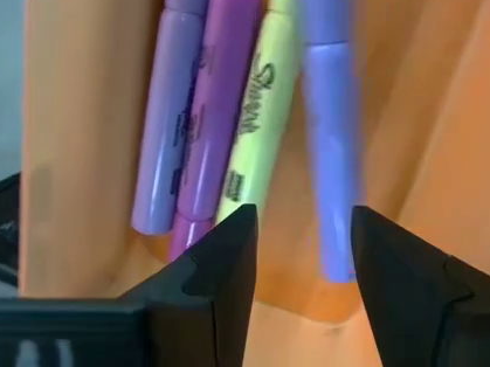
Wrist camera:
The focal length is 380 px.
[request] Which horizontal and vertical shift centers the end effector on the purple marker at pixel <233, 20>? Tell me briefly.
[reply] About 25 mm left and 56 mm up.
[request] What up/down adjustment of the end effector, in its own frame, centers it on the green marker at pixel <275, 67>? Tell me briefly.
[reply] A correction of 41 mm up.
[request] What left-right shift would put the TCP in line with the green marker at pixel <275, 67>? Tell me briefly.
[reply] Should be 10 mm left.
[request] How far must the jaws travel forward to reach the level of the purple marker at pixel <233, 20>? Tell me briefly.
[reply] Estimated 41 mm.
